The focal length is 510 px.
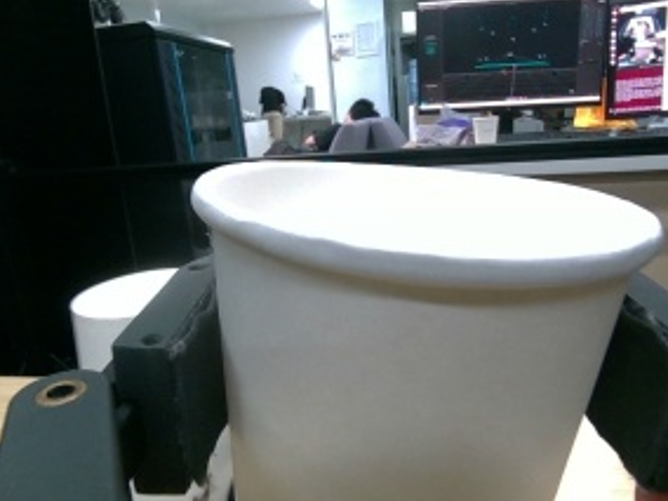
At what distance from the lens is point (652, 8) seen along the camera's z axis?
1513mm

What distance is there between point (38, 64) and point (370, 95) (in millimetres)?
3818

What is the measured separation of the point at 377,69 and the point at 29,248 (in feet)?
12.769

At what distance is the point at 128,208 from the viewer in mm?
1338

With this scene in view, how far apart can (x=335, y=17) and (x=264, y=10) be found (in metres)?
0.636

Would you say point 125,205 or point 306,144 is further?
point 306,144

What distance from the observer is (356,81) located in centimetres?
475.8

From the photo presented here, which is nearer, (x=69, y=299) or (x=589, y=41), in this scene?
(x=69, y=299)

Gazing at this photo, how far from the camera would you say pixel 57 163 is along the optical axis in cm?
130.5

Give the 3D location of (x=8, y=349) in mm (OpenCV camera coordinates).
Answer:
(-886, 270, 1420)

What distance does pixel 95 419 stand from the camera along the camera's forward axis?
6.2 centimetres

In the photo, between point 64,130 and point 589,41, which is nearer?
point 64,130

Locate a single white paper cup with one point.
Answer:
(415, 365)

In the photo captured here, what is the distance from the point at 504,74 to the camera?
5.431 feet

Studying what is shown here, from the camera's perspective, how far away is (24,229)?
4.501 ft

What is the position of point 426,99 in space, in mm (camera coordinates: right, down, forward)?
(314, -506, 1711)

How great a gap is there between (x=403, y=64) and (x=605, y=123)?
331.9cm

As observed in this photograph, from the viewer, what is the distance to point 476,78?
166.9 cm
